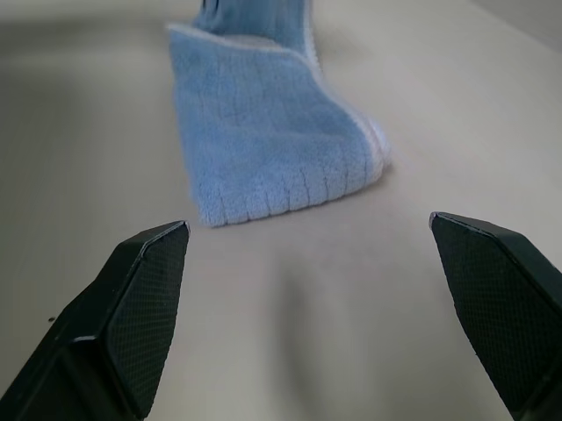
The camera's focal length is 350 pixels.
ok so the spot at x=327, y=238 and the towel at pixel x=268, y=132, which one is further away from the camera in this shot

The towel at pixel x=268, y=132, it's more distant.

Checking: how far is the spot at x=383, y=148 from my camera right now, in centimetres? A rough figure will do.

Approximately 22 cm.

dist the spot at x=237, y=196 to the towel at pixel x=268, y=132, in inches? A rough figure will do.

About 2 in apart.

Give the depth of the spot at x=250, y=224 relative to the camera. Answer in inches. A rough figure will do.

Estimated at 7 in.

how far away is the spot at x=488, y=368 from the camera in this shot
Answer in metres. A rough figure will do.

The camera is 0.07 m from the spot at x=488, y=368.

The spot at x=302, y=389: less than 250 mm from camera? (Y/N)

Y

